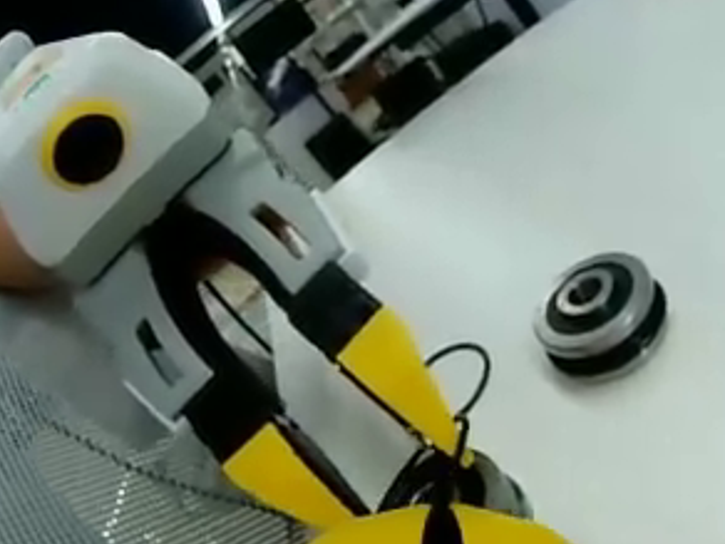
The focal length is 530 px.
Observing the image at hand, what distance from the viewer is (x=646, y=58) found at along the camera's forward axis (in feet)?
0.989

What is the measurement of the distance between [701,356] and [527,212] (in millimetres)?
143

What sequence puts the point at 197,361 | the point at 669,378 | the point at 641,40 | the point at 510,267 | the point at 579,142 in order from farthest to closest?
the point at 641,40 → the point at 579,142 → the point at 510,267 → the point at 197,361 → the point at 669,378

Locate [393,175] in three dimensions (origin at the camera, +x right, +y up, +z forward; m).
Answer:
(0.027, 0.088, 0.470)

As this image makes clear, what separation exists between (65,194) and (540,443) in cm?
16.4

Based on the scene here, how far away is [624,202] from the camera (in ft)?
0.677

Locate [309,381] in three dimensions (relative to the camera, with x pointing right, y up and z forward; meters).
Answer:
(-0.030, -0.059, 0.281)

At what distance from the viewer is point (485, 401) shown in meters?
0.179

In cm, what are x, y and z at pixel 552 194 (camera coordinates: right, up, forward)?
(9.7, 3.9, 25.4)

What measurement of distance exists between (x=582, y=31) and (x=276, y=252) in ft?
1.472

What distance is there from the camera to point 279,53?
10.408ft

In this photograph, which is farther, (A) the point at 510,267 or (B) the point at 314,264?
(A) the point at 510,267

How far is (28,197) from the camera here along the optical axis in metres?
0.135

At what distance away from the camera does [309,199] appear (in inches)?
6.49

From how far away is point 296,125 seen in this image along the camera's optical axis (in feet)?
11.526

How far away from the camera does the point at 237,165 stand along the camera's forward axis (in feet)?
0.577

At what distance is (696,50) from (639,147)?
0.366 feet

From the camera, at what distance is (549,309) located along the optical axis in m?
0.163

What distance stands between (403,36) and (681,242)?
0.605 meters

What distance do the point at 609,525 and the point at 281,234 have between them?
12.6 cm

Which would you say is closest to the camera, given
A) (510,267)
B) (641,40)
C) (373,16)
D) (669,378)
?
(669,378)
